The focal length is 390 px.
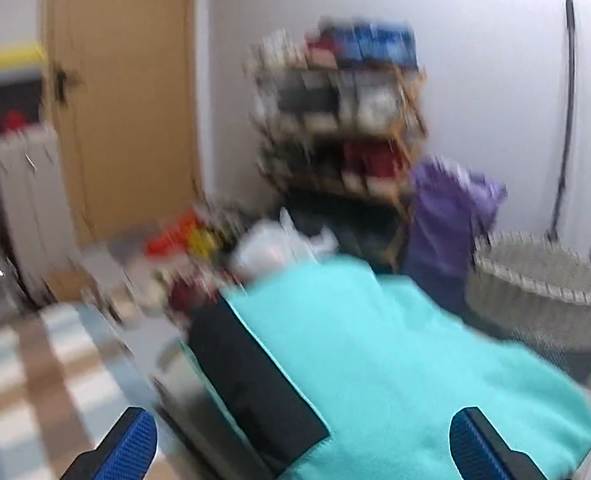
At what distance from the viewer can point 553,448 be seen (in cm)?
14.6

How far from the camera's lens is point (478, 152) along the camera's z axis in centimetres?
123.4

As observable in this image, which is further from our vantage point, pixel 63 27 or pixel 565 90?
pixel 63 27

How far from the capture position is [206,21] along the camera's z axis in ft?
6.29

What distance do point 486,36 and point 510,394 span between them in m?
1.31

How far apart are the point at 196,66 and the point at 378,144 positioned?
1.22 m

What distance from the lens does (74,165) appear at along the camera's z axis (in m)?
1.65

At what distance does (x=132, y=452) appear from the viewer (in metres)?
0.08

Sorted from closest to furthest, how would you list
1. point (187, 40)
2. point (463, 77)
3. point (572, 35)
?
point (572, 35) < point (463, 77) < point (187, 40)

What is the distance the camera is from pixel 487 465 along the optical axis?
0.07 metres

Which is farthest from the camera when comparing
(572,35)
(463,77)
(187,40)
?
(187,40)

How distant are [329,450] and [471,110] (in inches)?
52.40

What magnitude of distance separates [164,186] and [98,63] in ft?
2.56

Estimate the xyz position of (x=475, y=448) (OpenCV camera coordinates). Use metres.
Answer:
(0.045, 0.050, 0.079)

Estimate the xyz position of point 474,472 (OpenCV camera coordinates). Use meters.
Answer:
(0.045, 0.056, 0.077)

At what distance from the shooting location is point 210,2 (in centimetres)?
190.9

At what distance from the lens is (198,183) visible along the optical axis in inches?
86.62

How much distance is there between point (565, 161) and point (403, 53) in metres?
0.61

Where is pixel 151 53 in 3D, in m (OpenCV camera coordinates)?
(-0.719, -0.974, 1.740)

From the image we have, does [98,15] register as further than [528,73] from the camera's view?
Yes

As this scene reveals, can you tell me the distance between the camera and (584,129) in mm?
953

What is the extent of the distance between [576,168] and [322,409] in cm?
125.9
